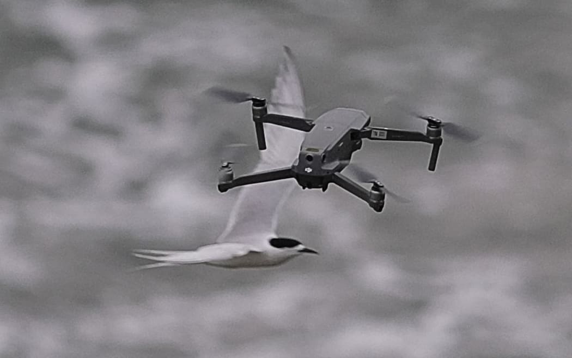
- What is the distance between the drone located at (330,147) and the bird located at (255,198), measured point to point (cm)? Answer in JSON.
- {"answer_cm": 32}
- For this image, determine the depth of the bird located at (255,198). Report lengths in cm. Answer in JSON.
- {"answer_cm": 321}
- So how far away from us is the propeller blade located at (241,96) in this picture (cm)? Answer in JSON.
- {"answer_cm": 307}
